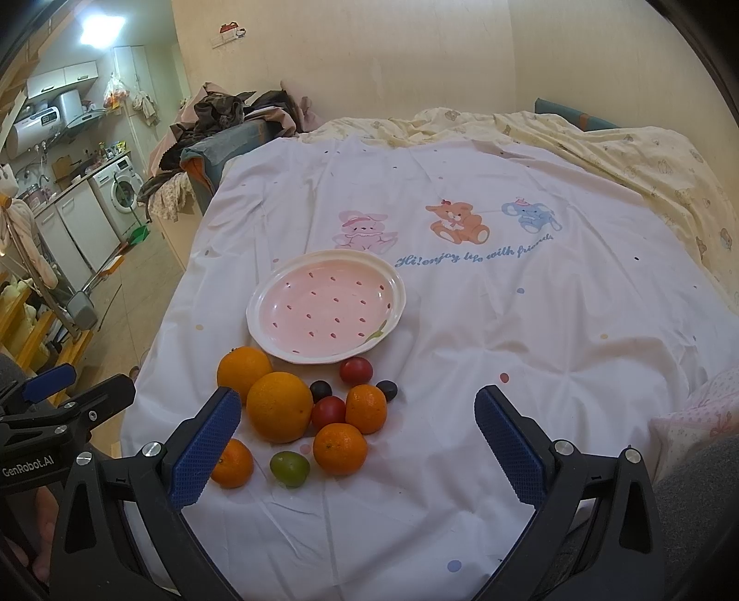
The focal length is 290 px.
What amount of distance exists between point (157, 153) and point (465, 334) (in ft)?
4.368

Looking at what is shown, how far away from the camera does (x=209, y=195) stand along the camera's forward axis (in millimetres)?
583

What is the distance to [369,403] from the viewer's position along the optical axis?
228mm

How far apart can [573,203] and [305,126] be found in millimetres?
1311

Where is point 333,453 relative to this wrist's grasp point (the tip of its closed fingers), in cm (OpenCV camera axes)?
(-2.0, 7.3, 6.4)

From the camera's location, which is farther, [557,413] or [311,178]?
[311,178]

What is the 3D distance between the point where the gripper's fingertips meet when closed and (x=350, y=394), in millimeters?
117

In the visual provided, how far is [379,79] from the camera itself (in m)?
1.294

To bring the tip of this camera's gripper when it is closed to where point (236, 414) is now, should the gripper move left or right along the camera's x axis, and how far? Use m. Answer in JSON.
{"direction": "left", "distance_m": 0.052}

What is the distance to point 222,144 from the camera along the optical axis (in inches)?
23.23

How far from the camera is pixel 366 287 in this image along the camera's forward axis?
39.1cm

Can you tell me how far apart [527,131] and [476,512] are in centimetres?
125.0

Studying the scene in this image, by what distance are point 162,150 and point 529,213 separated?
1063 mm

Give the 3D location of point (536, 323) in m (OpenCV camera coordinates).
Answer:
(0.211, 0.019, 0.290)

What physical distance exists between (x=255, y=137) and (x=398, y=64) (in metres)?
1.142

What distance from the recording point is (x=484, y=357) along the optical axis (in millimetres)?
280

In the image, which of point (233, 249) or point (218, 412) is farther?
point (233, 249)

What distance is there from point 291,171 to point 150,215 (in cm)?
53.7

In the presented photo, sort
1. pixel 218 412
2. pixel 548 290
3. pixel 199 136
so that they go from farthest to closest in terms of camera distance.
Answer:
1. pixel 199 136
2. pixel 548 290
3. pixel 218 412

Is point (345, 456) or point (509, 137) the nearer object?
point (345, 456)

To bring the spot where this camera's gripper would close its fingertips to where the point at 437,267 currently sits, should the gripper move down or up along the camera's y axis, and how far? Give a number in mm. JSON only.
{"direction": "up", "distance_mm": 93}

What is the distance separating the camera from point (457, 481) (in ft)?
0.608

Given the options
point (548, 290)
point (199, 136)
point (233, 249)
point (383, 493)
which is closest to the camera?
point (383, 493)

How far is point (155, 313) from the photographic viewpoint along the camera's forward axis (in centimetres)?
120.4

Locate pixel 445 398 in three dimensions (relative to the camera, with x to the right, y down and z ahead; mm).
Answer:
(80, 83, 245)

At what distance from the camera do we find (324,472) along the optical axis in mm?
209

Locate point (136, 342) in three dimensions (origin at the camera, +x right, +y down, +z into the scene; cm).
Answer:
(-109.5, 17.0, 108.1)
